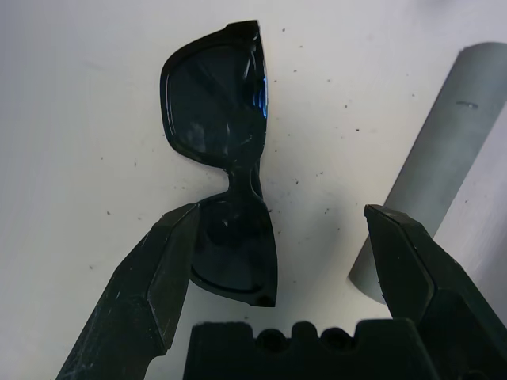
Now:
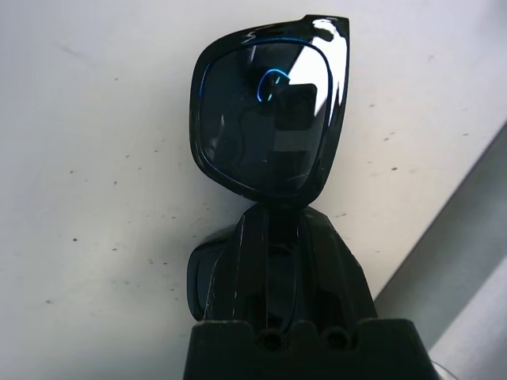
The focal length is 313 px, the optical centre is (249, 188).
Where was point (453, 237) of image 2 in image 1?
[416, 179]
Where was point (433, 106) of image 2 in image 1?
[380, 75]
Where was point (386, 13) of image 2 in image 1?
[326, 8]
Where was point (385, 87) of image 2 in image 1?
[336, 64]
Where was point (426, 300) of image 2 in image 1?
hidden
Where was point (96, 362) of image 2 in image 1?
hidden
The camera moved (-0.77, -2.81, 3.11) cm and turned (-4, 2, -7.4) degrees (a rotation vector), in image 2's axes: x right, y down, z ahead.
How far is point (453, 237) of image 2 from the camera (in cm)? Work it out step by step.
Same point in image 1: (416, 179)
Lens distortion: small
With the camera's turn undone = (416, 179) rotated by (4, -2, 7.4) degrees = (404, 178)
Disparity in y = 178 - 237 = -59 px
Pixels from centre = 178 - 188 = -10 px
Depth = (focal length * move down - pixels from centre * move ahead) / disparity = (313 * (-2.81) - (-10) * 3.11) / (-59) = (-879.53 - (-31.1)) / (-59) = -848.43 / (-59) = 14.4 cm
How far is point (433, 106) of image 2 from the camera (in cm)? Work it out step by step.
Same point in image 1: (380, 75)
Lens distortion: small
With the camera's turn undone = (380, 75) rotated by (4, -2, 7.4) degrees = (386, 69)
Disparity in x = 386 - 433 = -47 px
Pixels from centre = 386 - 249 = 137 px
Depth = (focal length * move right - pixels from centre * move ahead) / disparity = (313 * (-0.77) - 137 * 3.11) / (-47) = (-241.01 - 426.07) / (-47) = -667.08 / (-47) = 14.2 cm
